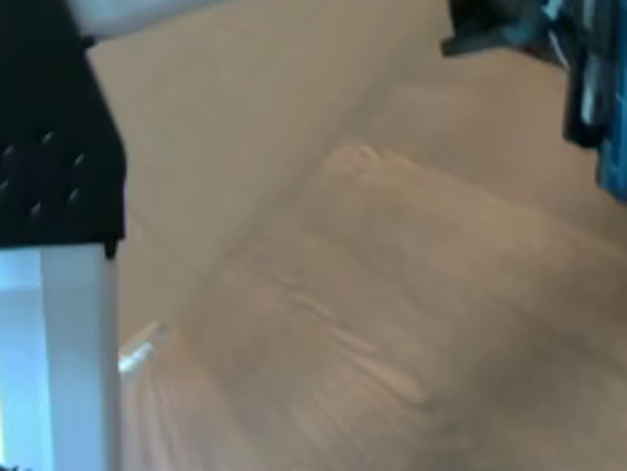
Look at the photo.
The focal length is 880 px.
Prompt: how far away is the point at (300, 160) from the point at (431, 337)
(Unit: millimetres)
Response: 444 millimetres

Prompt: how far away is the point at (100, 170) from the camera in this shot
(Unit: millimetres)
Response: 351 millimetres

Prompt: depth from camera for the point at (300, 160)
(Unit: millimetres)
Response: 1054 millimetres

Prompt: depth of the point at (240, 386)
(Unit: millimetres)
Response: 803 millimetres

Prompt: Along the viewing direction, how far away is the point at (423, 57)? (Unit: millimetres)
Response: 1038 millimetres

